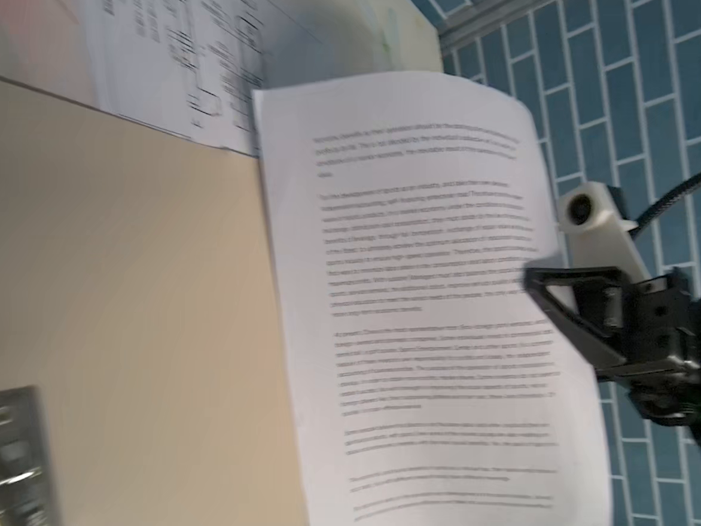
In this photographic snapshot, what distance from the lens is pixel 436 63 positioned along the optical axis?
1.983ft

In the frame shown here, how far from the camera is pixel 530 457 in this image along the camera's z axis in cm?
21.6

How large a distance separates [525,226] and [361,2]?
29.4 cm

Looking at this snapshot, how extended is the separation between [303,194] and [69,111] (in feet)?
0.390

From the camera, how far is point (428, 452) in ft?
0.797

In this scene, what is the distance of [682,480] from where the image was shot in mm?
540

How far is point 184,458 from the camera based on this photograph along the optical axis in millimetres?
184

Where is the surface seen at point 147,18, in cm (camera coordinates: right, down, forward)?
(-9.7, -10.8, 21.8)

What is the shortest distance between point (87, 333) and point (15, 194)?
0.052 metres

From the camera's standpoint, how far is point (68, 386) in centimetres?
15.5

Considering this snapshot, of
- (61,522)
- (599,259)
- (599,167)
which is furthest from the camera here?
(599,167)

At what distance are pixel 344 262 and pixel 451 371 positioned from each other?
3.64 inches

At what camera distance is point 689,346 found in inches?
8.44

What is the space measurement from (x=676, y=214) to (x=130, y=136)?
0.658 meters

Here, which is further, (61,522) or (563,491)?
(563,491)

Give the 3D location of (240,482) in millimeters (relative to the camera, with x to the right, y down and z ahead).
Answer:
(-58, 110, 207)

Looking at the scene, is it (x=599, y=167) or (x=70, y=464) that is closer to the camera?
(x=70, y=464)

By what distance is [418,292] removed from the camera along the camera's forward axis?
0.816 feet

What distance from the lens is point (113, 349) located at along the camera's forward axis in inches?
6.75

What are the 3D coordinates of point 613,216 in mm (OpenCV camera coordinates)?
(179, -28, 267)

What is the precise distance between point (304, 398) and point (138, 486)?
0.106 m

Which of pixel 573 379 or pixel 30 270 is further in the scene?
pixel 573 379

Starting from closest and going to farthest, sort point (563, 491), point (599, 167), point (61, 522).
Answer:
point (61, 522), point (563, 491), point (599, 167)
